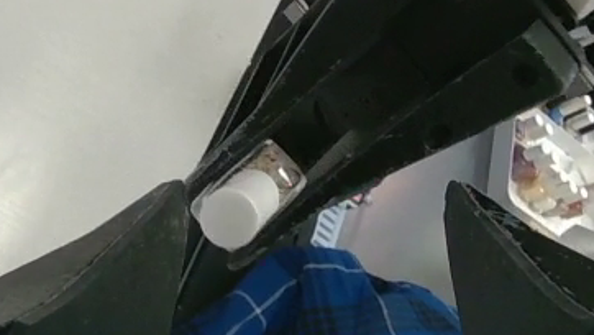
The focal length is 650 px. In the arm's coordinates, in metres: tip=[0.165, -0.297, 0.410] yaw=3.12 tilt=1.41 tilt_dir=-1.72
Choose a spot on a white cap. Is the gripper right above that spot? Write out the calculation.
White cap: pixel (232, 214)
Going straight down, the gripper lands at: (252, 221)
Offset right in the image ≈ -0.005 m
Offset up in the image ≈ 0.001 m
Image right, in the arm's axes = (cos(yaw), sin(yaw)) = (cos(3.12), sin(3.12)) = (-1.000, 0.022)
Image up, in the arm's axes = (-sin(yaw), cos(yaw)) = (-0.022, -1.000)
Move = offset right * image right + offset up * image up = -0.005 * (-1.000, 0.022) + 0.001 * (-0.022, -1.000) = (0.005, -0.001) m
Goal = tip + move = (0.165, -0.297) + (0.005, -0.001) = (0.170, -0.298) m
Length of the move = sqrt(0.005^2 + (-0.001)^2) = 0.005 m
Lined up (within 0.02 m)? 0.005 < 0.02, so yes
